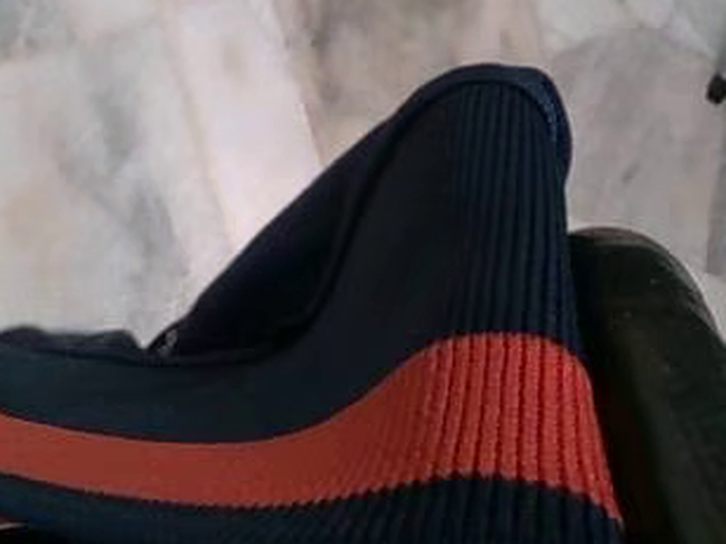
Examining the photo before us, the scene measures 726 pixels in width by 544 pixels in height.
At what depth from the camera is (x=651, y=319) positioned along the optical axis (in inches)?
2.80

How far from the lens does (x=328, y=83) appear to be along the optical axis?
101.9 cm

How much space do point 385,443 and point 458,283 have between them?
0.045ft

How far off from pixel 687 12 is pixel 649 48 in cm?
11.0

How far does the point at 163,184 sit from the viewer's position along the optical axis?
0.912 m

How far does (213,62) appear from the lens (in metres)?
0.966

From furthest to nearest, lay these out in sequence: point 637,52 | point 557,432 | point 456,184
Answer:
point 637,52
point 456,184
point 557,432

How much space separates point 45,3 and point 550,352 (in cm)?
93.4

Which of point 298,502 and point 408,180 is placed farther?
point 408,180

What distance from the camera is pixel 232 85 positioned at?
0.968 metres

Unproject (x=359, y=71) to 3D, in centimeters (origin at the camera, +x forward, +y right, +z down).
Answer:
(104.2, -0.3, -22.1)

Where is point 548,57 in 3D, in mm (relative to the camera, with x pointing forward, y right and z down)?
(1173, 231, -267)

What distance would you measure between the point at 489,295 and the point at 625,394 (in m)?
0.012

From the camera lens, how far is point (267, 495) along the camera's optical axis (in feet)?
0.226

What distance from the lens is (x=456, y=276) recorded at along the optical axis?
0.072 metres

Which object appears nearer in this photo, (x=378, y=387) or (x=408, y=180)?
(x=378, y=387)

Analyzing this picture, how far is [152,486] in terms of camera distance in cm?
8.2

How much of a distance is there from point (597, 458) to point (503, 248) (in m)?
0.018

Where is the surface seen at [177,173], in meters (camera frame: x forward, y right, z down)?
(0.920, -0.178, -0.096)

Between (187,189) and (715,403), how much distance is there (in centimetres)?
88.3

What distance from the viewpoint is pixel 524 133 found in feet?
0.300

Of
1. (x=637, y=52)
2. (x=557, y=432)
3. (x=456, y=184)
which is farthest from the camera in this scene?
(x=637, y=52)

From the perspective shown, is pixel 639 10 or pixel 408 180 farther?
pixel 639 10
